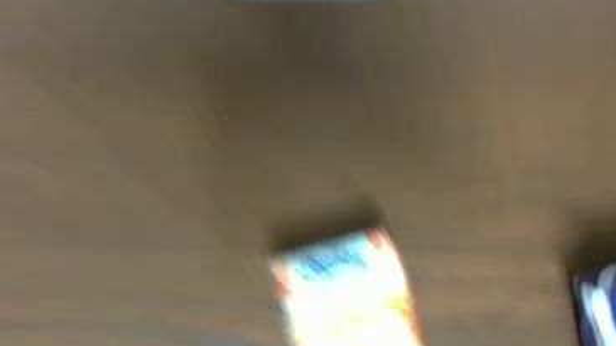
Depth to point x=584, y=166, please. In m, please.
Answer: Its depth is about 0.307 m.
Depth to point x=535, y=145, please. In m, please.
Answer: Its depth is about 0.306 m.
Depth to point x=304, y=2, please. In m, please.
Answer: Its depth is about 0.306 m.
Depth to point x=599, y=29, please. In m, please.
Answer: Its depth is about 0.328 m.
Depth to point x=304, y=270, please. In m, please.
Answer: Its depth is about 0.249 m.
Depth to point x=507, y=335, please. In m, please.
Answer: Its depth is about 0.280 m.
